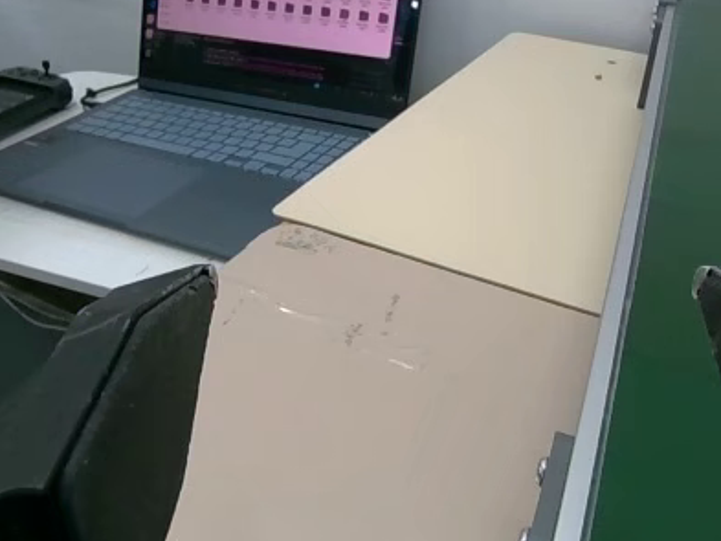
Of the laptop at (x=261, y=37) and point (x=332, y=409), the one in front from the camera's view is point (x=332, y=409).
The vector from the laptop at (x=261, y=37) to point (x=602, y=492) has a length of 0.672 meters.
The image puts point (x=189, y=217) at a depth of 0.552 meters.
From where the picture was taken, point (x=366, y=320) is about 0.321 meters away.
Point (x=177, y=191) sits 0.593 meters from the camera.
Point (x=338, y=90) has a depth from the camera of 0.718 meters.
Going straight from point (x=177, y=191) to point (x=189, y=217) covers 0.052 meters.
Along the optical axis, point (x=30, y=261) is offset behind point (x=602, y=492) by 0.376 meters.
